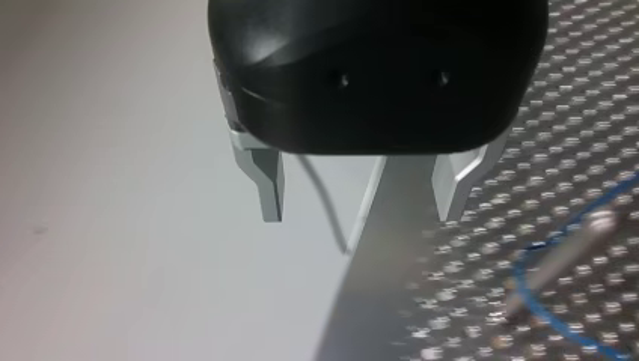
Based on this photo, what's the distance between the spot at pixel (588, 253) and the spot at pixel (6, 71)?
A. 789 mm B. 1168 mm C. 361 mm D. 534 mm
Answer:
D.
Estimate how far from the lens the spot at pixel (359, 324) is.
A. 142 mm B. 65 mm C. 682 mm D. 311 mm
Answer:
D.
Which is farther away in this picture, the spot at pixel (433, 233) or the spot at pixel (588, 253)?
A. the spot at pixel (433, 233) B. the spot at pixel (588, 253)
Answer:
A.
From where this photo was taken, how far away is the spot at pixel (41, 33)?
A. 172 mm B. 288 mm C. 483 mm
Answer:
C.
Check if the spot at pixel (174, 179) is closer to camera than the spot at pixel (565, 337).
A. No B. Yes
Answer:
A.
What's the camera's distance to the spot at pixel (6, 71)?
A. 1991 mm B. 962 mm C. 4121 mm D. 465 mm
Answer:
D.
